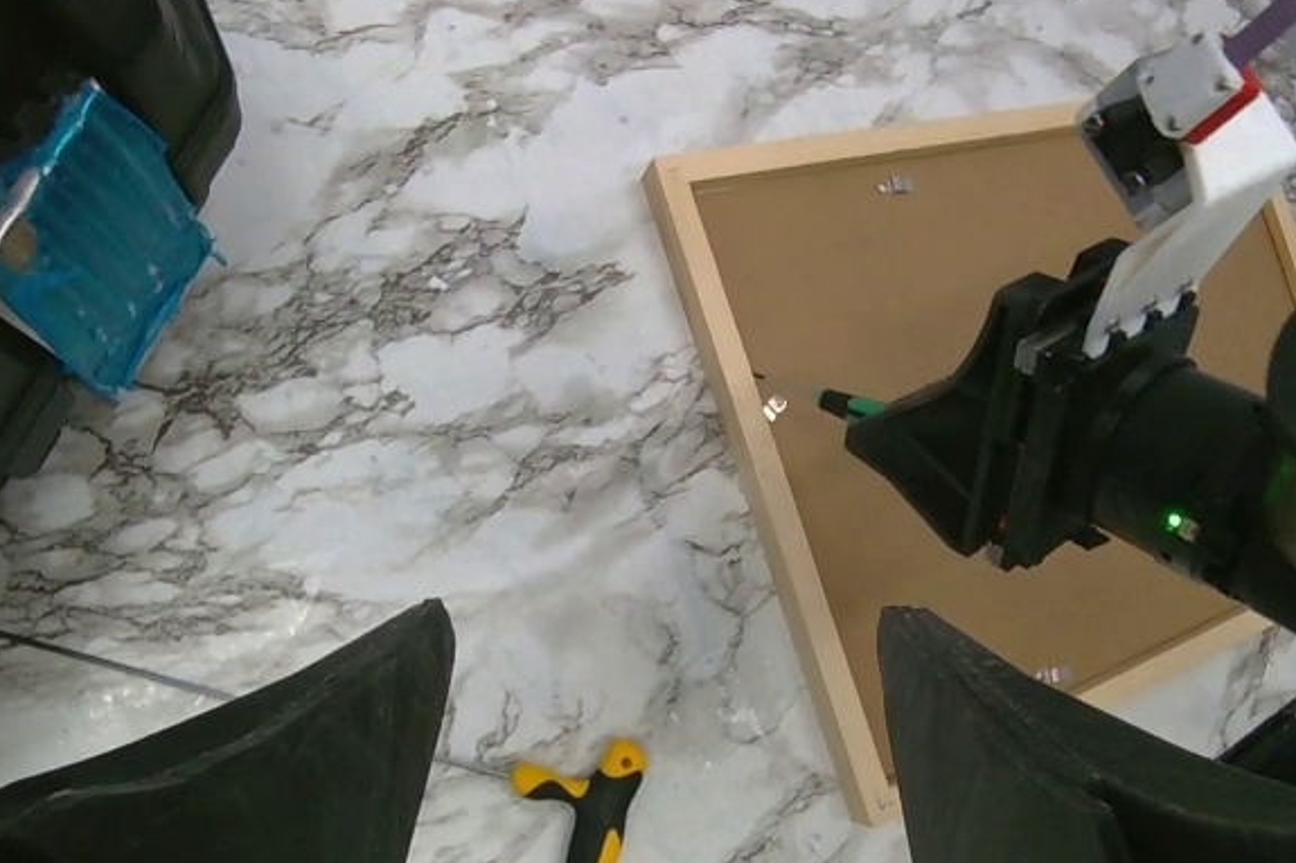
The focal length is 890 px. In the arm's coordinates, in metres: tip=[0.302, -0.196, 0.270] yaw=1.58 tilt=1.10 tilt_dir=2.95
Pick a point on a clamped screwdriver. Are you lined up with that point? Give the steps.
Clamped screwdriver: at (600, 801)
Where the gripper would land, going straight down: (488, 667)
Gap right in the image: about 0.048 m
Gap up in the image: about -0.056 m
Image right, in the arm's axes = (cos(yaw), sin(yaw)) = (cos(1.58), sin(1.58)) = (-0.009, 1.000)
Image up, in the arm's axes = (-sin(yaw), cos(yaw)) = (-1.000, -0.009)
Move = gap right * image right + gap up * image up = 0.048 * (-0.009, 1.000) + (-0.056) * (-1.000, -0.009) = (0.056, 0.049) m
New position = tip + move = (0.302, -0.196) + (0.056, 0.049) = (0.358, -0.147) m
Length of the move = sqrt(0.056^2 + 0.049^2) = 0.074 m
Lined up (within 0.02 m)? 0.074 >= 0.02, so no
